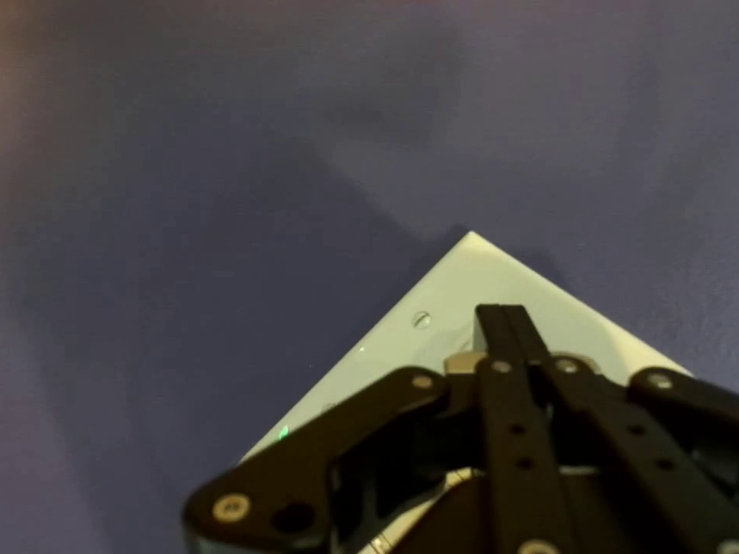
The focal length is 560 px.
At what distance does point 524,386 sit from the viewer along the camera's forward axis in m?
0.117

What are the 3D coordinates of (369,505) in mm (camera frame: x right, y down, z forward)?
(0, 43, 107)

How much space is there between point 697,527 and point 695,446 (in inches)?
1.69

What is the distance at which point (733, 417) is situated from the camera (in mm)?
103

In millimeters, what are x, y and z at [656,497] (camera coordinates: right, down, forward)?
(41, 31, 78)

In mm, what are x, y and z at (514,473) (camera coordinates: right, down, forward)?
(22, 30, 85)

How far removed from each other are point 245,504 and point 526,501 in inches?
1.66

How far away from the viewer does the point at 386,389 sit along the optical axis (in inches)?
4.61

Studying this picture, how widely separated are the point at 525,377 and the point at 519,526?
0.052 m

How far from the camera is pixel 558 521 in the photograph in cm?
7.4

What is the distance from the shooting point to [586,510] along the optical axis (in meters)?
0.085

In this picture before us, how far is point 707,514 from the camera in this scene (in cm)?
7.3

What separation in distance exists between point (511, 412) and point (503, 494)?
0.077 ft

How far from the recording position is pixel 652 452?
0.088 meters

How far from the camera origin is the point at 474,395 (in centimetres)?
12.2

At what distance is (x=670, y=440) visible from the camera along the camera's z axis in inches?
3.62
